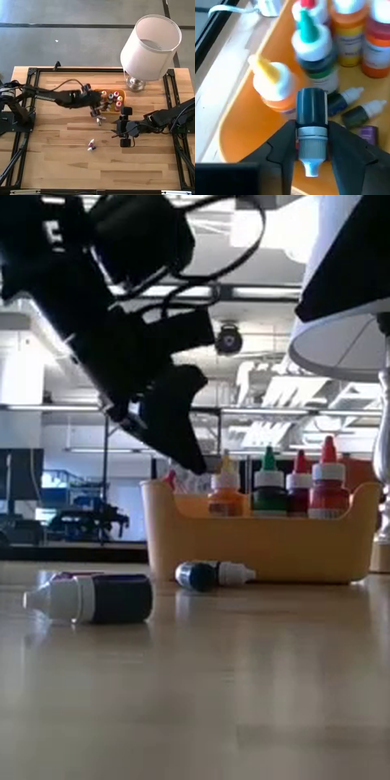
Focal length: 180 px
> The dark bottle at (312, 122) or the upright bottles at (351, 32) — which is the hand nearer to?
the dark bottle
